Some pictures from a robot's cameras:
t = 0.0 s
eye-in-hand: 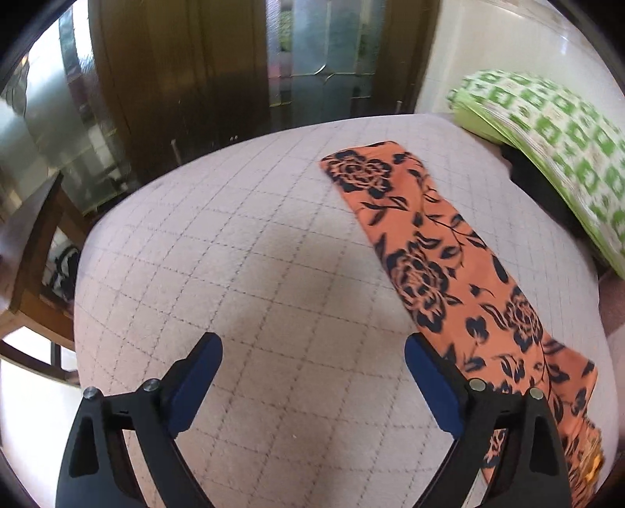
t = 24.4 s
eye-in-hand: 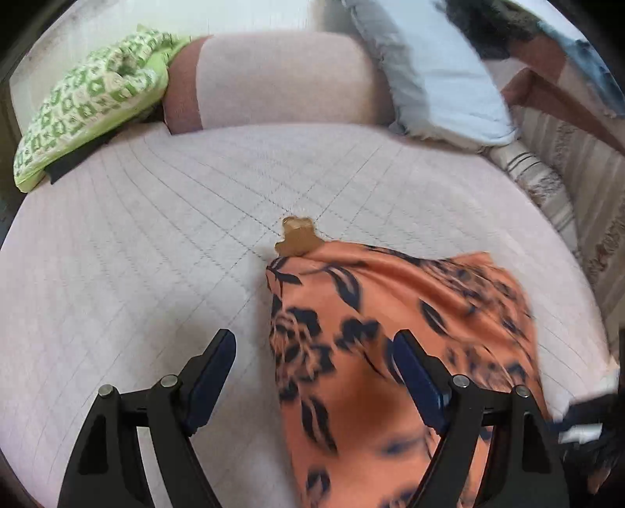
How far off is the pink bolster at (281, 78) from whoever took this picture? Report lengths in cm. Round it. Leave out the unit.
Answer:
37
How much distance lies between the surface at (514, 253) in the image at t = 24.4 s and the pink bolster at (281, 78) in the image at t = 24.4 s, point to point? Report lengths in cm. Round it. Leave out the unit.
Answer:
52
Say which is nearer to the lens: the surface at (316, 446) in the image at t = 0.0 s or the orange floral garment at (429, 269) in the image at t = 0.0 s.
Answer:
surface at (316, 446) in the image at t = 0.0 s
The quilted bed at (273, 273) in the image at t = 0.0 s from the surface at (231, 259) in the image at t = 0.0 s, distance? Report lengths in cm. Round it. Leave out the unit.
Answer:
4
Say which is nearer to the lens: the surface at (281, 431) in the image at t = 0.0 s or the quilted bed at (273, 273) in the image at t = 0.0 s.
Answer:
surface at (281, 431) in the image at t = 0.0 s
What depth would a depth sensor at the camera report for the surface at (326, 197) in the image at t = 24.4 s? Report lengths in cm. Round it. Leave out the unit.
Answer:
29
